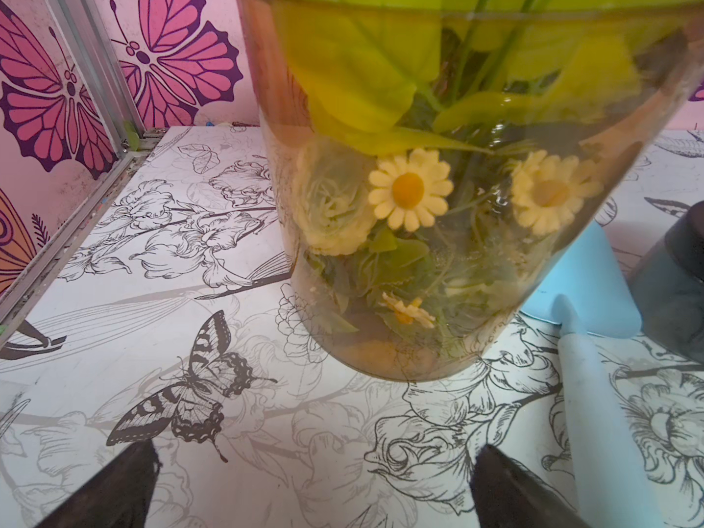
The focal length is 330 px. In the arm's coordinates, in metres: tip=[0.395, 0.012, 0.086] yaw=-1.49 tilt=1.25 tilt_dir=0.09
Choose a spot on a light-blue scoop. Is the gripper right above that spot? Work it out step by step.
Light-blue scoop: pixel (592, 420)
Going straight down, the gripper lands at: (321, 521)
Offset right in the image ≈ 0.125 m
Offset up in the image ≈ 0.030 m
Image right, in the arm's axes = (cos(yaw), sin(yaw)) = (cos(-1.49), sin(-1.49)) = (0.081, -0.997)
Image up, in the arm's axes = (-sin(yaw), cos(yaw)) = (0.997, 0.081)
Move = offset right · image right + offset up · image up = 0.125 · (0.081, -0.997) + 0.030 · (0.997, 0.081) = (0.040, -0.122) m
Goal = tip + move = (0.395, 0.012) + (0.040, -0.122) = (0.435, -0.110) m
Distance to move = √(0.040² + (-0.122)²) = 0.128 m
Lined up (within 0.02 m)? 0.128 ≥ 0.02, so no
